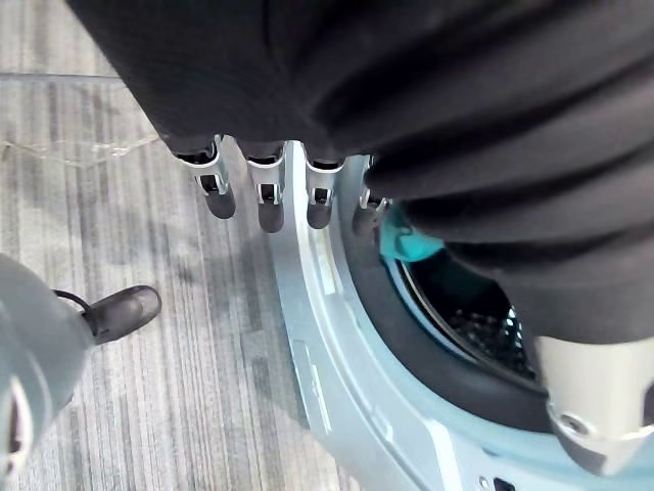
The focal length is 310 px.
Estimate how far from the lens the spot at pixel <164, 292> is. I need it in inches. 21.5 in
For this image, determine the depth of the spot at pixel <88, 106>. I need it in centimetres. 54.5 cm
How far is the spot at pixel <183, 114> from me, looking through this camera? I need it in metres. 0.080 m
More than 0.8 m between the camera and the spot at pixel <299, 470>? no
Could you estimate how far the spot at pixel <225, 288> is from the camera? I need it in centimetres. 57.4 cm
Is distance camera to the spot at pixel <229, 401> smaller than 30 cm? no
